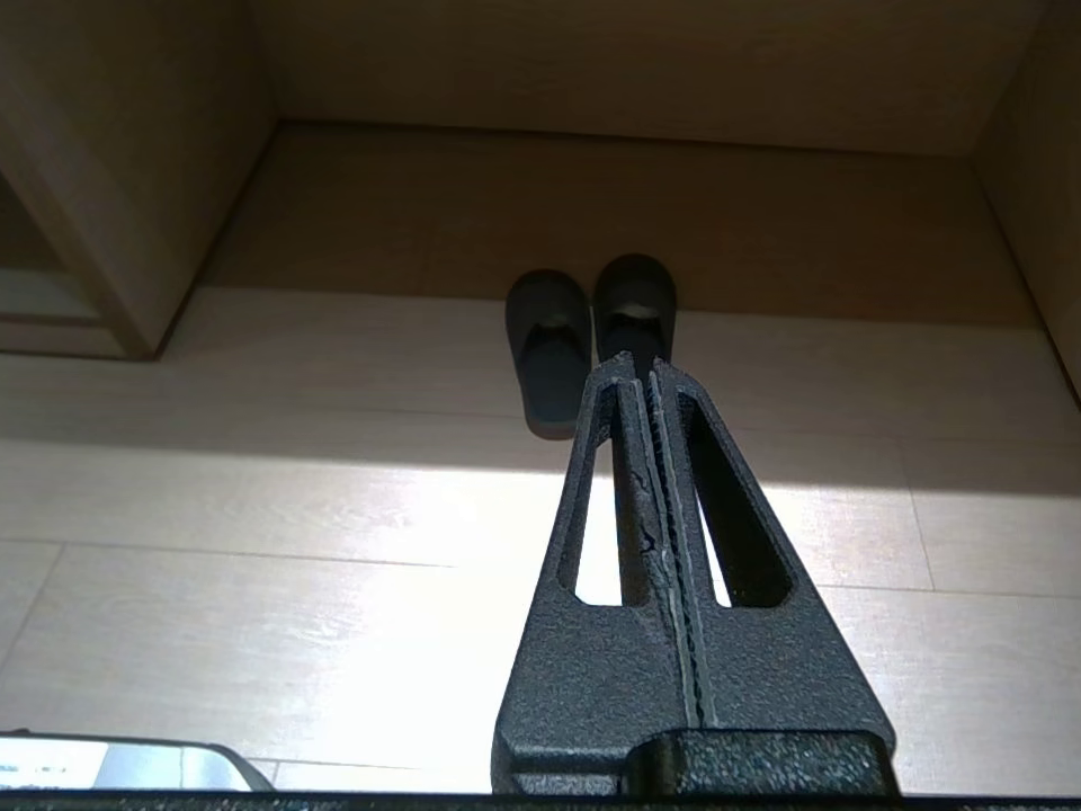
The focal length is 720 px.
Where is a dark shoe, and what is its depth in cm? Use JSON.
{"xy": [546, 305], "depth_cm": 92.2}
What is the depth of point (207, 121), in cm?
99.2
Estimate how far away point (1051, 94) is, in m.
0.983
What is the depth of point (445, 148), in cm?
118.2
